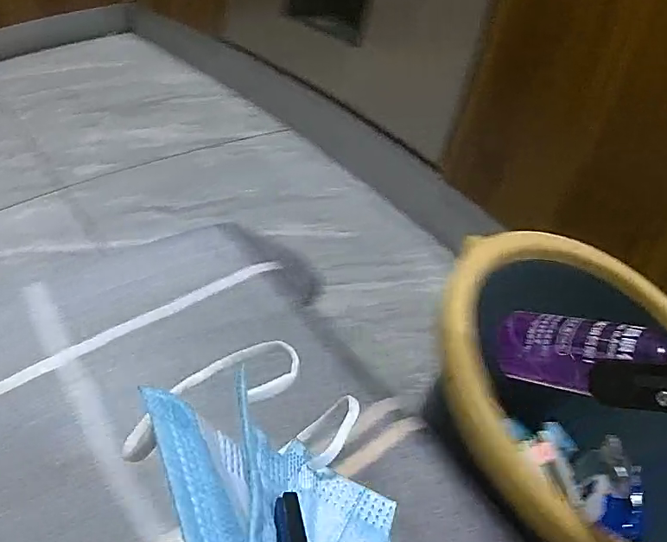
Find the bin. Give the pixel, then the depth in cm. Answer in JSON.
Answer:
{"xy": [465, 336], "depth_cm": 27.8}

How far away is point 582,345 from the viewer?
224mm

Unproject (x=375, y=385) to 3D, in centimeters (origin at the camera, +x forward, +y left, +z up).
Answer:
(27.9, -2.3, -6.0)

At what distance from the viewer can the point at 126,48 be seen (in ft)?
4.141

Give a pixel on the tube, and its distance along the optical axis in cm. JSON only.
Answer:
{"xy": [568, 345], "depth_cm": 22.9}

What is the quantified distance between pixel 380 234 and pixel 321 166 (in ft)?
0.637

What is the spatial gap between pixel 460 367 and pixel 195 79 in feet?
3.511

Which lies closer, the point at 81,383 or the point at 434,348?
the point at 81,383

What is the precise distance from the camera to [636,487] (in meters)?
0.355

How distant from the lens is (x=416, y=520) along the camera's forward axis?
22.4 centimetres

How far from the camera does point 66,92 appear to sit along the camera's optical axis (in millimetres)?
1014

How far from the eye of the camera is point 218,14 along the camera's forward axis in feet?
3.402

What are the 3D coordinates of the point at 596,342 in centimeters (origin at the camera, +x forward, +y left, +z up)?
(22.1, -12.1, -2.6)

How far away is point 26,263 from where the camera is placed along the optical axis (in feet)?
2.000

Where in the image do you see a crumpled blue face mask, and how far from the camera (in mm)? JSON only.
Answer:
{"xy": [249, 483], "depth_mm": 107}

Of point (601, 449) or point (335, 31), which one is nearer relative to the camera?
point (601, 449)

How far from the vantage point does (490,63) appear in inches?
25.16

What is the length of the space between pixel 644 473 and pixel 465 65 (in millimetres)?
531

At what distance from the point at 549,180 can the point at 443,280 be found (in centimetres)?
21.5
